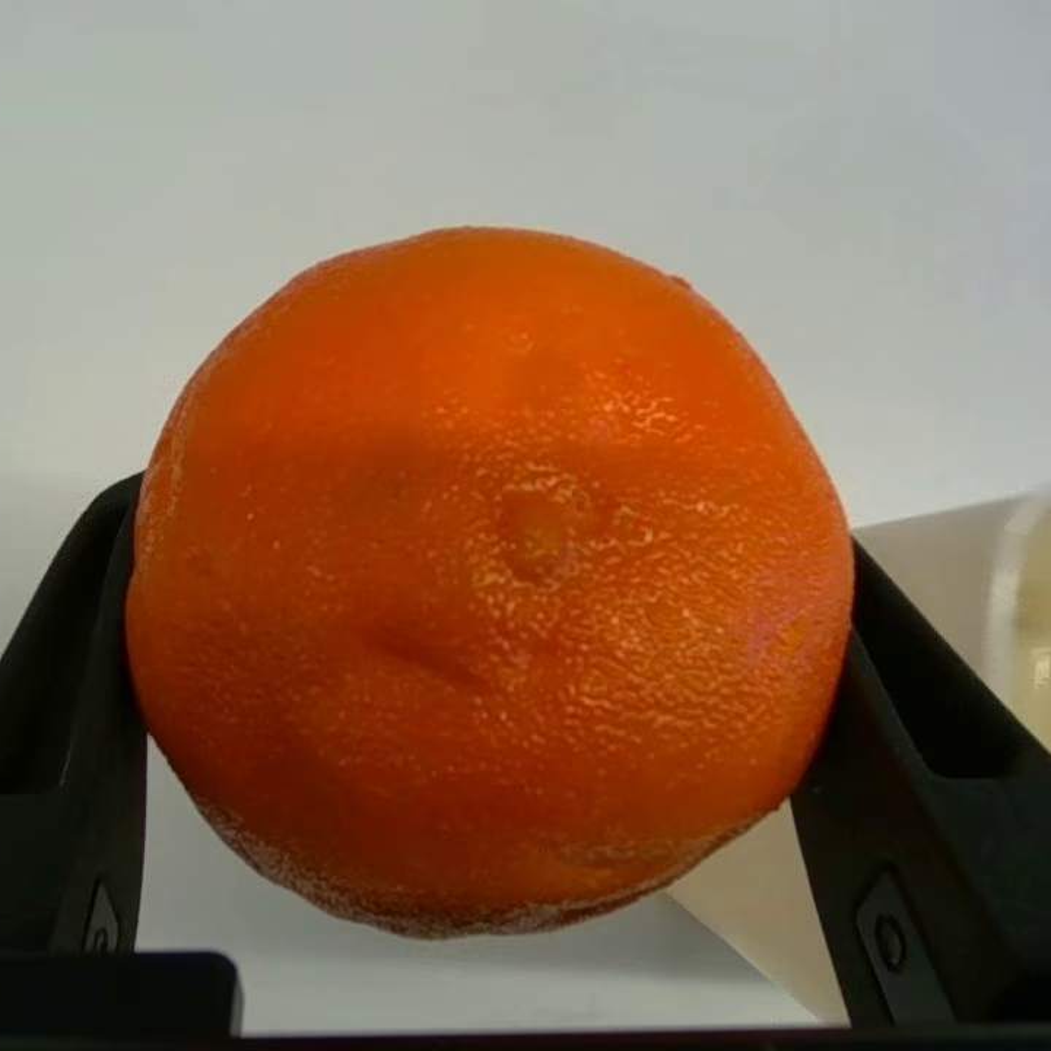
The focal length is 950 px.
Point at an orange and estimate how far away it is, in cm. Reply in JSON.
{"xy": [494, 593], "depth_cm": 6.9}
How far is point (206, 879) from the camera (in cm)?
23.7
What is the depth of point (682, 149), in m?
0.27
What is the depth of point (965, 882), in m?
0.07
